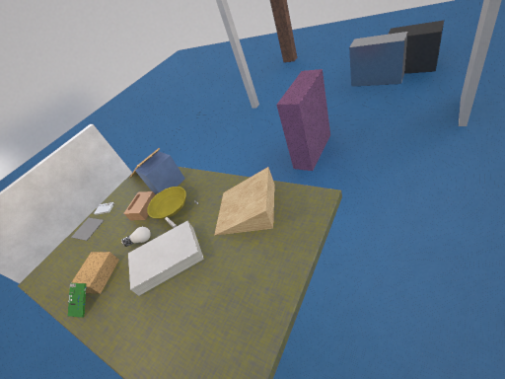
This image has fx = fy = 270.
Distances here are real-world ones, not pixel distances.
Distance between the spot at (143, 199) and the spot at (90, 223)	0.22 metres
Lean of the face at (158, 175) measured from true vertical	1°
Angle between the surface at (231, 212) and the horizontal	23°
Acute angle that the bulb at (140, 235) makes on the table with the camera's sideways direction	19°
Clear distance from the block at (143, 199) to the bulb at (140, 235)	0.06 metres
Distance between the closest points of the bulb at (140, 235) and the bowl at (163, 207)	0.03 metres
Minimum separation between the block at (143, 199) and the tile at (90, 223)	0.11 metres
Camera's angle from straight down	48°
